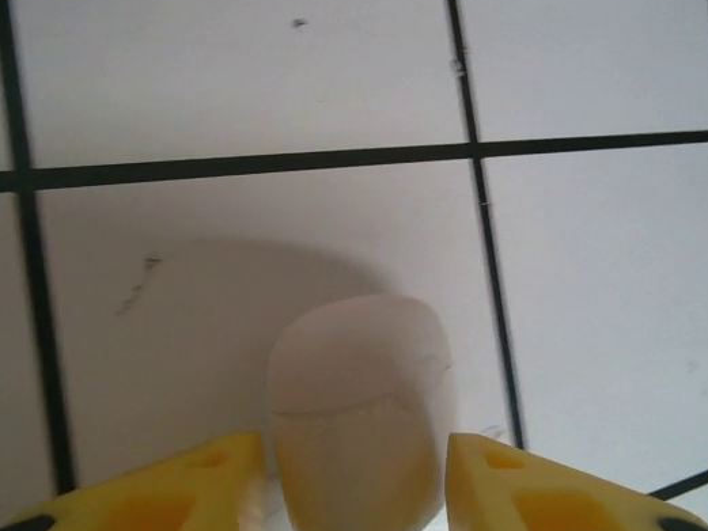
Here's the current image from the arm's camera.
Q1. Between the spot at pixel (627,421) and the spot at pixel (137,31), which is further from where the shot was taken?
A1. spot at pixel (627,421)

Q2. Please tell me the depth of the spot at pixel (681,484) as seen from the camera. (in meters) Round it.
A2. 0.15

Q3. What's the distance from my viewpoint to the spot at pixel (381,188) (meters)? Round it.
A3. 0.13

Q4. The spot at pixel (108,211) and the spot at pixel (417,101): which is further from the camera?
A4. spot at pixel (417,101)

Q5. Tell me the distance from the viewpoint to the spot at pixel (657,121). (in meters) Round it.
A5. 0.16

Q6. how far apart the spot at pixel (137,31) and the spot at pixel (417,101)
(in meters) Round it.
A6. 0.06

